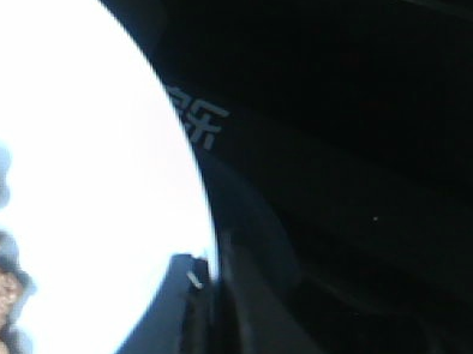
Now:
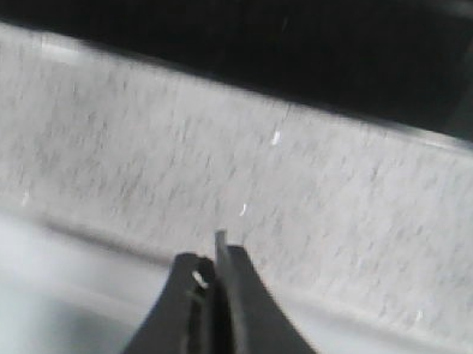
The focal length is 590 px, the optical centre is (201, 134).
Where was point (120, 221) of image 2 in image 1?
out of view
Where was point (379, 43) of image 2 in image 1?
out of view
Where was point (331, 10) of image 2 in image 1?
out of view
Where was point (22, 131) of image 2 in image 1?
out of view
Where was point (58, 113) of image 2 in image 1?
out of view
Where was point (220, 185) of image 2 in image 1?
out of view
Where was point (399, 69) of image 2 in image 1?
out of view
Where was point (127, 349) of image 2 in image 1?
on the gripper
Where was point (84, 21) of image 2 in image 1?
out of view
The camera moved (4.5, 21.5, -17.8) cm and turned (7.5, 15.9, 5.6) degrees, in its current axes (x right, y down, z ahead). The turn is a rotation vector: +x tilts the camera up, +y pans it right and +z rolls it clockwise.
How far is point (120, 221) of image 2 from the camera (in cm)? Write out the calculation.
Same point in image 1: out of view, so can't triangulate
Depth ≈ 26.5 cm
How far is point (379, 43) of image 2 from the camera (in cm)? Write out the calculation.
Same point in image 1: out of view, so can't triangulate
Depth ≈ 29.3 cm
